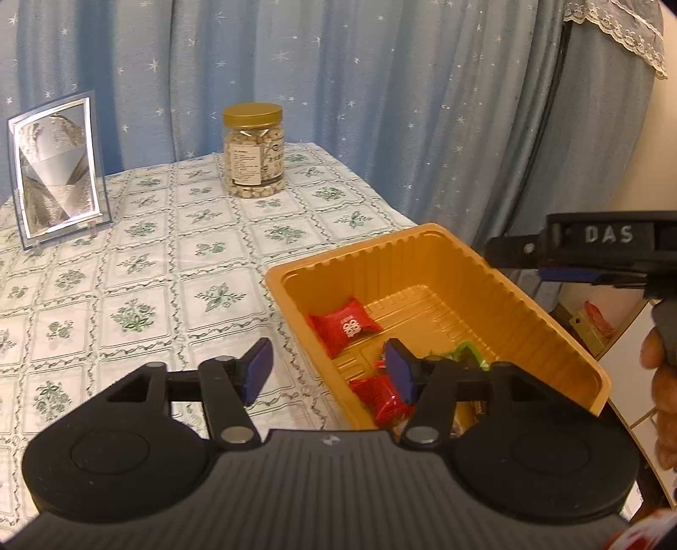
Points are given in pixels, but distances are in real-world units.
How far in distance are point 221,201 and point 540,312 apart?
46.1 centimetres

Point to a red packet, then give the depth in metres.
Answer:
(345,325), 0.282 metres

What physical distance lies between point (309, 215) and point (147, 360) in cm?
29.7

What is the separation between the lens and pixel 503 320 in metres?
0.285

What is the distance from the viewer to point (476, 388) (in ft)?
0.276

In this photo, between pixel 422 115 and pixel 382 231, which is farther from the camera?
pixel 422 115

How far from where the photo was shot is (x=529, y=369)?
0.258 meters

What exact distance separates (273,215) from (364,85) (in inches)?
22.01

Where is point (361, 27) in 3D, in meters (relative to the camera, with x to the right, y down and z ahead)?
(0.083, -0.628, 0.650)

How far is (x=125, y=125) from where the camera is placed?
1.684 ft

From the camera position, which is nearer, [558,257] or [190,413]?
[558,257]

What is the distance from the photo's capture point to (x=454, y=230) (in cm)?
127.3

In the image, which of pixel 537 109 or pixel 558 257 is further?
pixel 537 109

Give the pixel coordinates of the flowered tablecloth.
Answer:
[127,296]

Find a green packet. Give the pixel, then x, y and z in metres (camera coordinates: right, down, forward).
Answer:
(469, 353), at (0.120, 0.074, 0.248)

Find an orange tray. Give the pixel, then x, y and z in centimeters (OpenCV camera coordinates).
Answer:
[427, 254], at (11.1, -1.6, 35.2)

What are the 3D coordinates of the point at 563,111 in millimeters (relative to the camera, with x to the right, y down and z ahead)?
(815, -546, 779)

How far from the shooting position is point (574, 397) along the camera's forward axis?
0.213 meters

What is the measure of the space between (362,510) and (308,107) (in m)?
0.771

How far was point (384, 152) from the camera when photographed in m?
0.906

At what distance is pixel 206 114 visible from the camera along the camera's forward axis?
2.081 feet
